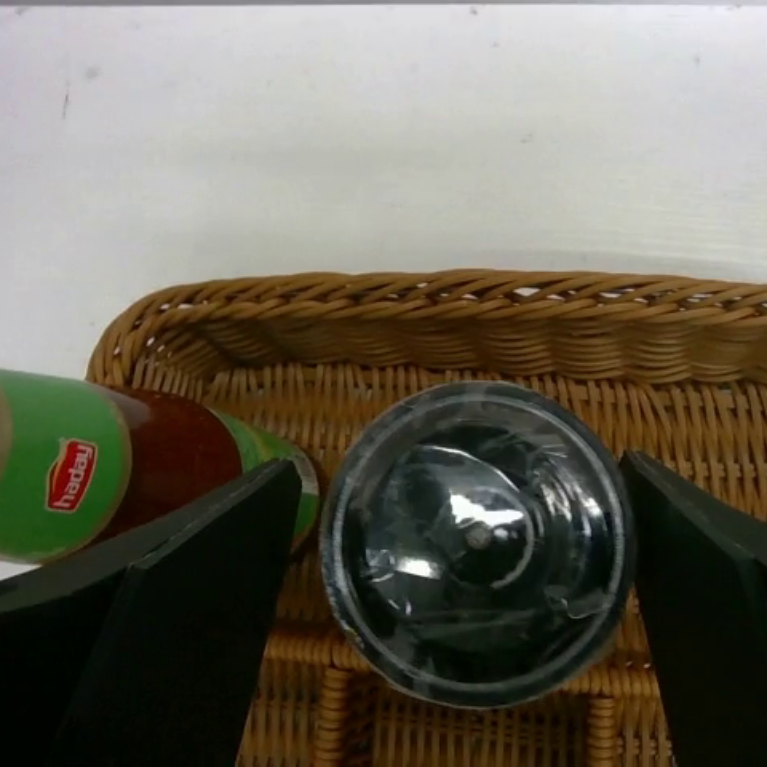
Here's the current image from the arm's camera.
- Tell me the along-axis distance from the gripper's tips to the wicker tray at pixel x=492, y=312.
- The wicker tray at pixel x=492, y=312 is 8.1 cm ahead.
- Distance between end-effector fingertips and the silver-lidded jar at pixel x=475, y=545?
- About 3.1 cm straight-line.
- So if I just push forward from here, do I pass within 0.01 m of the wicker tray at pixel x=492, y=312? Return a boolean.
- False
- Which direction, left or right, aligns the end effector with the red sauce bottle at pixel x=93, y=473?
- Confirmed: left.
